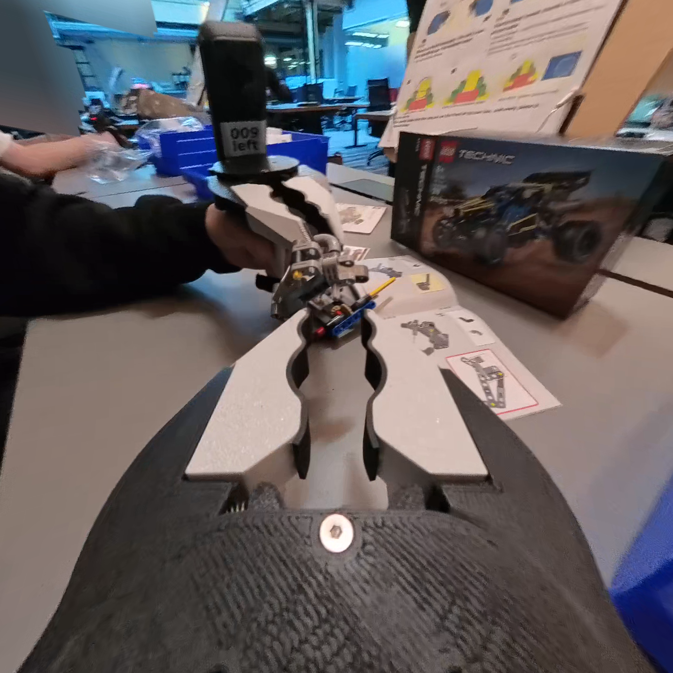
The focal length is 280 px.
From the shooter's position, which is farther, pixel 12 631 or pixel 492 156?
pixel 492 156

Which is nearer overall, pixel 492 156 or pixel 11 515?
pixel 11 515

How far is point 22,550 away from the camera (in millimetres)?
149

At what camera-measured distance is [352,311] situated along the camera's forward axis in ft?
0.771

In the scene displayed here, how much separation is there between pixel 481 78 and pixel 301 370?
50.6 centimetres

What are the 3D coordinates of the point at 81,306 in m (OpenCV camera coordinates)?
(-0.277, -0.033, 0.307)

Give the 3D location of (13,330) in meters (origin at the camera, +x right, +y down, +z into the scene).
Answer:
(-0.357, -0.006, 0.312)

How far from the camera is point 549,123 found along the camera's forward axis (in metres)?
0.325

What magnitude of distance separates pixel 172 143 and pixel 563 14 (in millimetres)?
856

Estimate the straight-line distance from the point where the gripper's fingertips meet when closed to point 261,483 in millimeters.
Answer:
104

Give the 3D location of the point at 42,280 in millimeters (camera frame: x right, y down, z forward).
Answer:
(-293, -55, 281)

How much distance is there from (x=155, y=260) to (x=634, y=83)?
1.686ft

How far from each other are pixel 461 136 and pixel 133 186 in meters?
0.829

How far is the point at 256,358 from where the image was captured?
97mm

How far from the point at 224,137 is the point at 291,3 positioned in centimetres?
710.1

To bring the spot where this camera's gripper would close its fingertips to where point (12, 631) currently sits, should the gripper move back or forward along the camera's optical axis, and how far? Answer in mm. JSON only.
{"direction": "back", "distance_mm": 26}

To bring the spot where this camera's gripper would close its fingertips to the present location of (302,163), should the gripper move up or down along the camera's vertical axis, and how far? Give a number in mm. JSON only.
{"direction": "up", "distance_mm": 375}

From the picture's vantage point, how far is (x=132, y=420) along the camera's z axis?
0.207 metres

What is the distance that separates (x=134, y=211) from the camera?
292 mm

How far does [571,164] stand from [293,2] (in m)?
7.144

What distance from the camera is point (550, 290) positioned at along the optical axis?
28.0cm

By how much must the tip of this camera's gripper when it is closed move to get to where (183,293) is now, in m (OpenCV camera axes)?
(-0.185, -0.038, 0.189)

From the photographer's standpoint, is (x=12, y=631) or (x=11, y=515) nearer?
(x=12, y=631)

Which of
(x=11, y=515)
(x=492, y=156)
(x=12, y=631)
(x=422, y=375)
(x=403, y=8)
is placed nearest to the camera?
(x=422, y=375)

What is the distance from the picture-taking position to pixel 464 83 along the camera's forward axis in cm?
40.2

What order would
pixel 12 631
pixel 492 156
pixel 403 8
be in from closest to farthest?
pixel 12 631 < pixel 492 156 < pixel 403 8

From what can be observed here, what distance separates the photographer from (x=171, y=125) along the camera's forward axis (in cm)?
86.3
